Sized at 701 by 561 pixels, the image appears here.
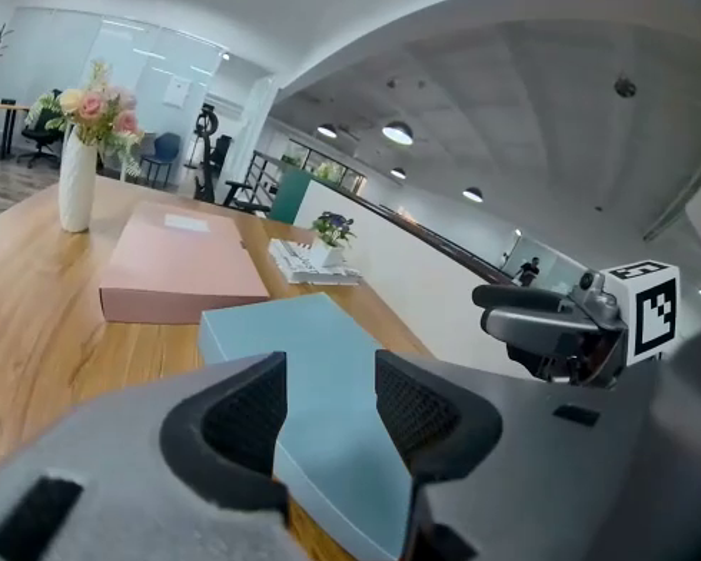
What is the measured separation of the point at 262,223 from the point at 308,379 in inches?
26.22

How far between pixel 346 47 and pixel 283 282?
2061 mm

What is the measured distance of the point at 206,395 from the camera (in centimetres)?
5.7

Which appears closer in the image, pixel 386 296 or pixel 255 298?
pixel 255 298

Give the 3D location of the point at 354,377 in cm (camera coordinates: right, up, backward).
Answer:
(0.6, -12.5, -27.4)

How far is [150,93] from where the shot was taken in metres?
1.612

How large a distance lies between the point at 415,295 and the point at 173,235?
59.2cm

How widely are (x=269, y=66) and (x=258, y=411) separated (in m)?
4.213

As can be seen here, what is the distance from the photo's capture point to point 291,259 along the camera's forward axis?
0.535 m

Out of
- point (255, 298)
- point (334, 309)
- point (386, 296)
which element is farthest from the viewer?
point (386, 296)

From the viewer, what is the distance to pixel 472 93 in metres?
2.523

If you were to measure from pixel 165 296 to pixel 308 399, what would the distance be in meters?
0.218

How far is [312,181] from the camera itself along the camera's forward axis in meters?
1.158

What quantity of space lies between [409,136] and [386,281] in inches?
127.05

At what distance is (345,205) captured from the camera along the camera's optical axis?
34.80 inches

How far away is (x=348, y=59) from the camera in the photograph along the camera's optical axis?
1357 millimetres

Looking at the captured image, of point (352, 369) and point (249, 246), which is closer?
point (352, 369)

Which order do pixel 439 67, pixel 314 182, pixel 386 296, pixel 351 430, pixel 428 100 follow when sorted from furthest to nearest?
pixel 428 100
pixel 439 67
pixel 314 182
pixel 386 296
pixel 351 430

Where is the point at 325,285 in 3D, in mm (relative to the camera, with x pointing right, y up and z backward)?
(-68, -14, -586)

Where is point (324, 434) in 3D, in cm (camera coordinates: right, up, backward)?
(-2.2, -14.8, -18.8)

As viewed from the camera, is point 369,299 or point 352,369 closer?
point 352,369

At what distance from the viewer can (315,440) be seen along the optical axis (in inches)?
7.04

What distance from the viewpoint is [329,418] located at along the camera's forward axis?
20.6cm
